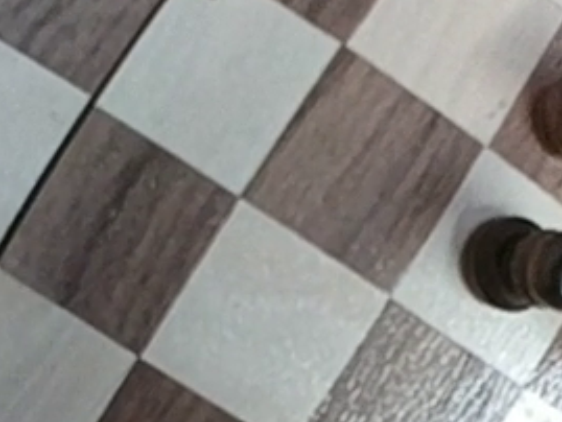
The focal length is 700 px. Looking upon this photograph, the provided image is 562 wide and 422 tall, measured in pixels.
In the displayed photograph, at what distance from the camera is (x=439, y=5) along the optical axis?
11.7 cm

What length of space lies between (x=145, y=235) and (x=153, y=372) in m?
0.022

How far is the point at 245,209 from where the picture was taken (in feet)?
0.371

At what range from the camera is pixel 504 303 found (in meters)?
0.109

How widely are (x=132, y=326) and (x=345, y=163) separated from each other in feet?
0.143

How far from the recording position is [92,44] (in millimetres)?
112

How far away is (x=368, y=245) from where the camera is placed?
0.376 ft

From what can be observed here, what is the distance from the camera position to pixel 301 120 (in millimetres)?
114

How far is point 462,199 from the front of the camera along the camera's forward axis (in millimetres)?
116

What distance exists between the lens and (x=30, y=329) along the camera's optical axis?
0.359 ft

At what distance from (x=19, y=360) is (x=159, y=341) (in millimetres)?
24

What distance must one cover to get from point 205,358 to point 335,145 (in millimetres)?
40

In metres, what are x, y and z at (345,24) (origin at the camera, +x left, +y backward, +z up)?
(-0.011, -0.115, 0.031)

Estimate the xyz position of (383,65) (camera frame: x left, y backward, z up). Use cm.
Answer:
(-1.7, -11.5, 2.4)

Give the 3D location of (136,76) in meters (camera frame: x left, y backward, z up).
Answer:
(0.023, -0.112, 0.022)

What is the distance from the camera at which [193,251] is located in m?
0.112

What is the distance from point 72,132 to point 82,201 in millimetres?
11
